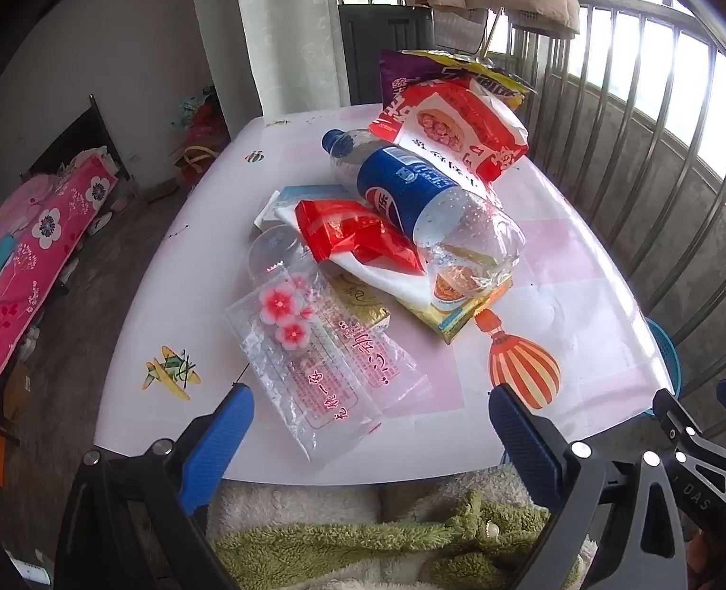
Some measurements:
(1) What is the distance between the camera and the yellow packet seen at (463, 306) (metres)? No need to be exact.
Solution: 0.22
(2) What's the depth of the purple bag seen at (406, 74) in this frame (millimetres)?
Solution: 253
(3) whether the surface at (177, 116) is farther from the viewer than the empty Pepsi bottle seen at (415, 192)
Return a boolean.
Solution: true
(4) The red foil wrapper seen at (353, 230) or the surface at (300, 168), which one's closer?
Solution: red foil wrapper seen at (353, 230)
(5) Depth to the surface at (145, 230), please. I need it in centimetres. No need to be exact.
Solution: 131
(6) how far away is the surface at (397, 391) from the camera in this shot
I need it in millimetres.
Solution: 195
